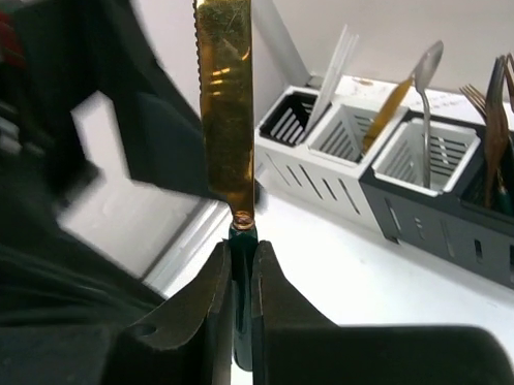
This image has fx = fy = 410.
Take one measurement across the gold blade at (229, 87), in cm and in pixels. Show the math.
True size ≈ 1.4 cm
Edges: (201, 89), (251, 87)
Apparent size = √((251 − 201)² + (89 − 87)²) = 50 px
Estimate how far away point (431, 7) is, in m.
0.51
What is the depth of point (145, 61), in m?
0.18
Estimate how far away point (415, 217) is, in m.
0.41
